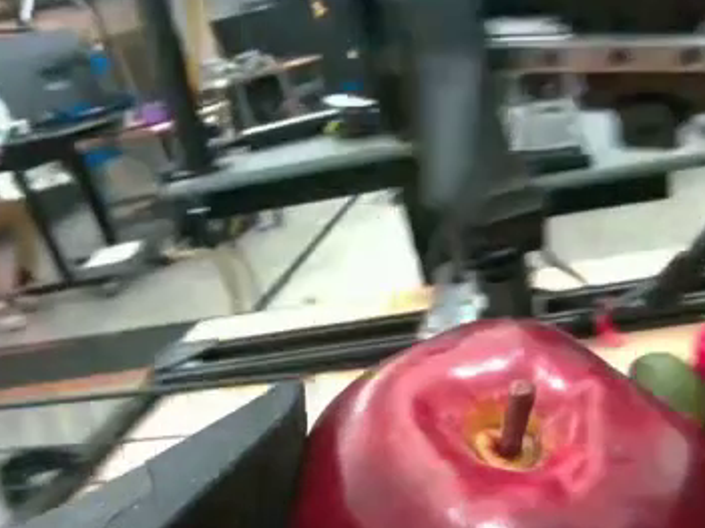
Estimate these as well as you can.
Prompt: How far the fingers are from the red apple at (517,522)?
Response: Roughly 33 mm.

